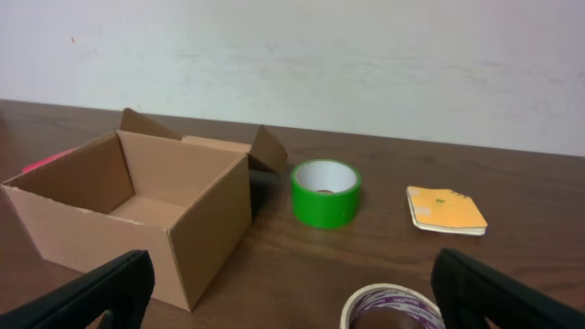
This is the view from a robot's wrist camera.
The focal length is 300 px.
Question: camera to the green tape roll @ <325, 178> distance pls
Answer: Somewhere near 42.0 cm.

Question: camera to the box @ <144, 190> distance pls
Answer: Somewhere near 41.2 cm.

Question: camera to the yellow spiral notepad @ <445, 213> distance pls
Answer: Somewhere near 36.1 cm.

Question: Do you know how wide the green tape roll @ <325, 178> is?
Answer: About 8.1 cm, judging by the image.

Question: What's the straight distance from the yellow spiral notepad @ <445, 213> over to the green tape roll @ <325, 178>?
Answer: They're about 15.7 cm apart.

